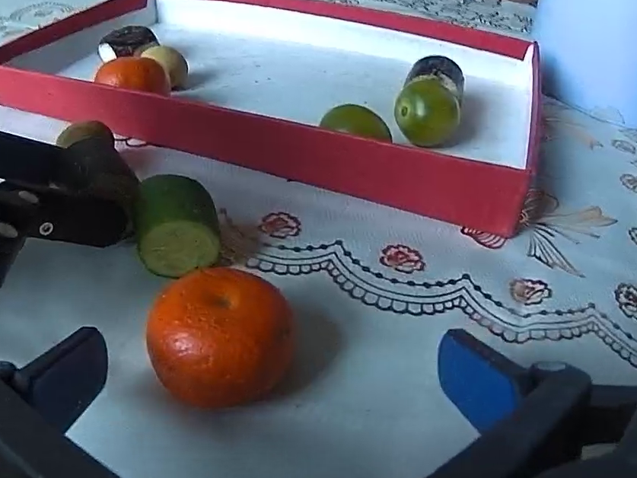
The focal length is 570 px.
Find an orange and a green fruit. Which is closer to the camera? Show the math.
Orange: at (220, 327), depth ≈ 15.1 cm
Green fruit: at (351, 118), depth ≈ 25.5 cm
Depths: 15.1 < 25.5
Closer to the camera: orange
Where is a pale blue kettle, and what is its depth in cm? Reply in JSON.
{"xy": [634, 39], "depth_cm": 31.8}
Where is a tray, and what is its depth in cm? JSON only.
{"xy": [271, 63], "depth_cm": 38.8}
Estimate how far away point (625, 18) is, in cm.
31.8
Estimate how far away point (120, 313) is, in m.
0.19
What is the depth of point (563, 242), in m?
0.23
